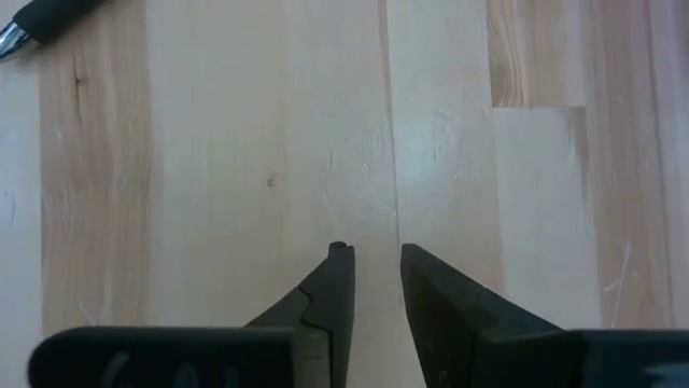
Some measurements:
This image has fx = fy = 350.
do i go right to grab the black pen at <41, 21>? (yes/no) No
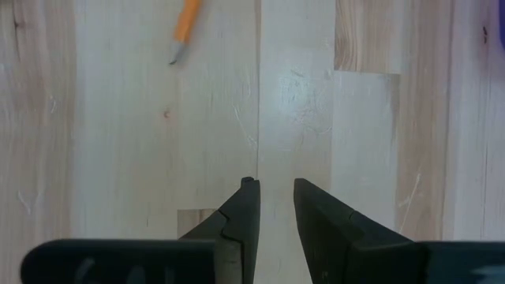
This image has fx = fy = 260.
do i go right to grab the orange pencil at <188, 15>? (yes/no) No
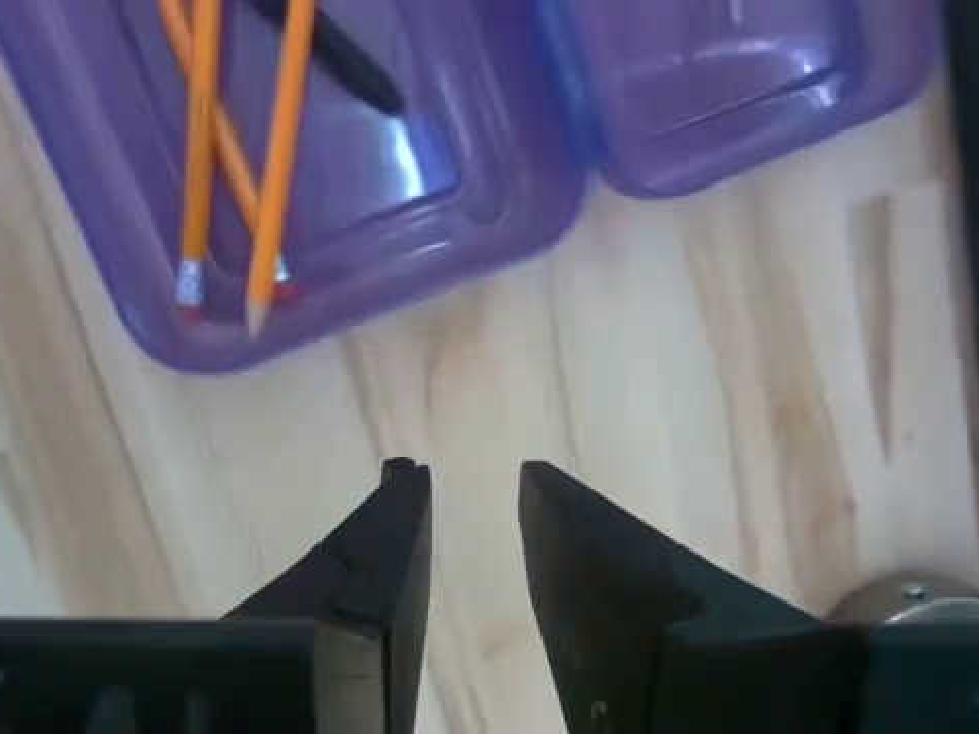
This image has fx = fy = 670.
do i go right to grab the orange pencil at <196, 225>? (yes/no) No
